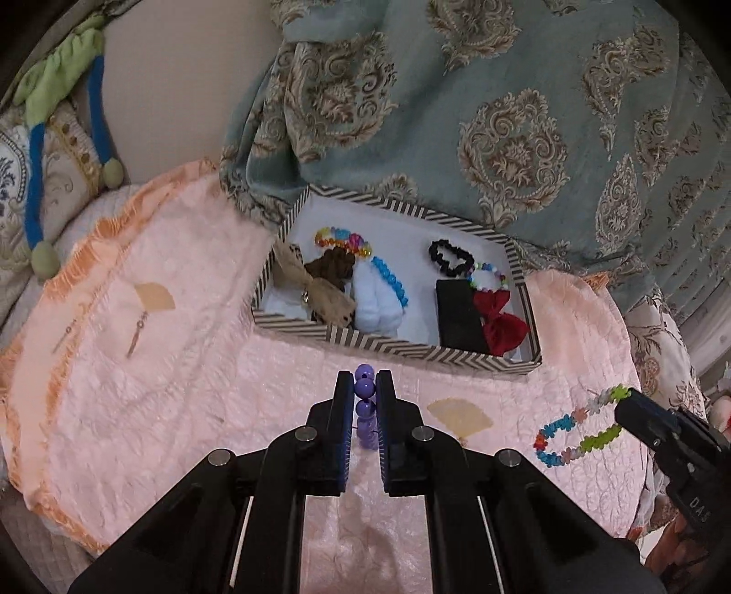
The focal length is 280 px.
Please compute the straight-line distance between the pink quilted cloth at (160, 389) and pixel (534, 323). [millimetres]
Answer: 428
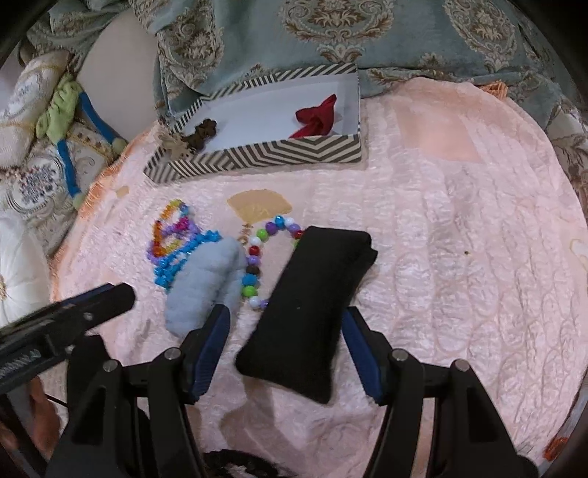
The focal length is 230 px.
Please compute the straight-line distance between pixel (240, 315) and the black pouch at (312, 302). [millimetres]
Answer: 63
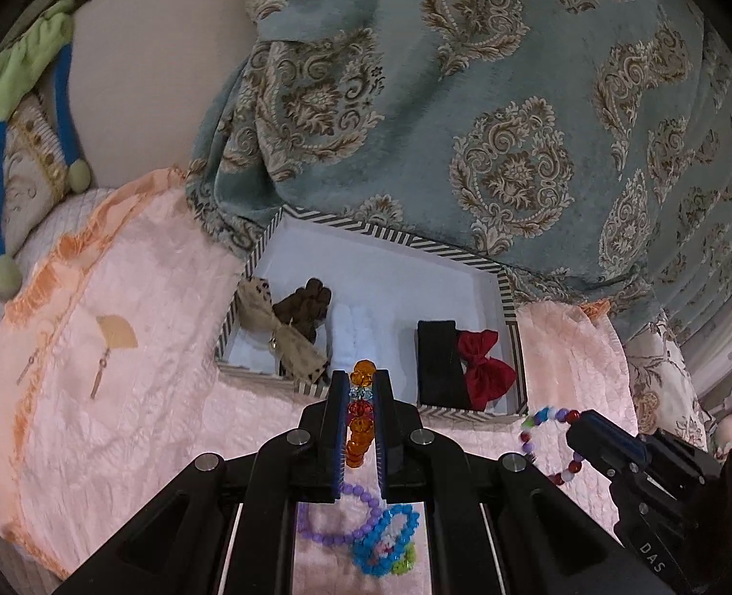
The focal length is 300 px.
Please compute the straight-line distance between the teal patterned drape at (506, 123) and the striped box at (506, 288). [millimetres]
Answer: 240
